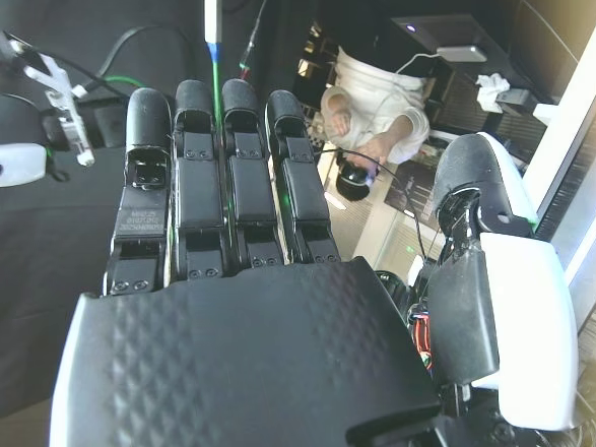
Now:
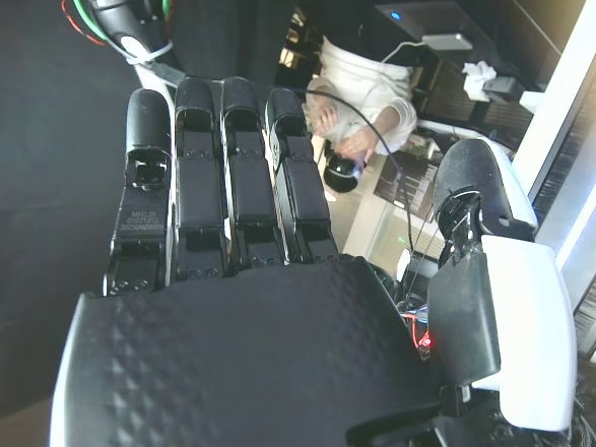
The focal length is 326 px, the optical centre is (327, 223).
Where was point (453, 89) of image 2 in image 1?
[466, 101]
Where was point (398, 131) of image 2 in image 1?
[410, 140]
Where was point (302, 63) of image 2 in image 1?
[316, 72]
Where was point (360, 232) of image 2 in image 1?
[370, 240]
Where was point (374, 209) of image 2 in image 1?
[384, 218]
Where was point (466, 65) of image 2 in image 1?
[480, 77]
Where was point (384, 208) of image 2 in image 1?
[394, 217]
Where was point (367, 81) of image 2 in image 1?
[380, 91]
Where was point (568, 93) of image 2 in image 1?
[581, 106]
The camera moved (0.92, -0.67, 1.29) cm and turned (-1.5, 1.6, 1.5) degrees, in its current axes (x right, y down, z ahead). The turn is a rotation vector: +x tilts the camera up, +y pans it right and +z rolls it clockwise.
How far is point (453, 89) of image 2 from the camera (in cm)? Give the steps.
Match in image 1: (466, 101)
Lens distortion: small
Corrected for the turn = (466, 101) rotated by (1.5, -1.6, -1.5) degrees = (453, 89)
Disparity in x = 453 - 453 = 0 px, too small to triangulate
Estimated depth ~ 177.3 cm
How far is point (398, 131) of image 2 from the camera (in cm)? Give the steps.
Match in image 1: (410, 140)
Lens distortion: small
Corrected for the turn = (410, 140) rotated by (1.5, -1.6, -1.5) degrees = (399, 129)
Disparity in y = 129 - 131 = -2 px, too small to triangulate
Estimated depth ~ 147.8 cm
